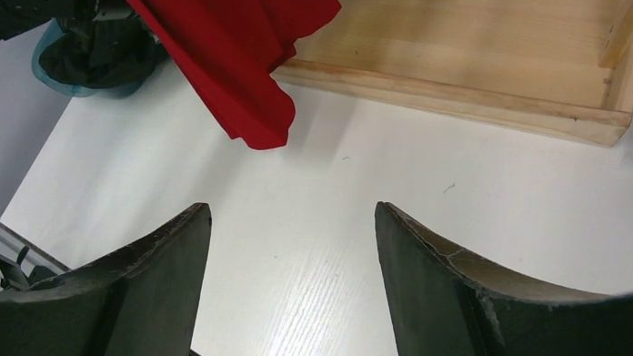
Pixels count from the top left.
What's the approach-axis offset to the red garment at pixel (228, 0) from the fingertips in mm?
~293 mm
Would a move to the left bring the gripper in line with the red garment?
Yes
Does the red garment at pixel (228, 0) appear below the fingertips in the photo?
No
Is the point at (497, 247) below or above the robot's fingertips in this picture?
Below
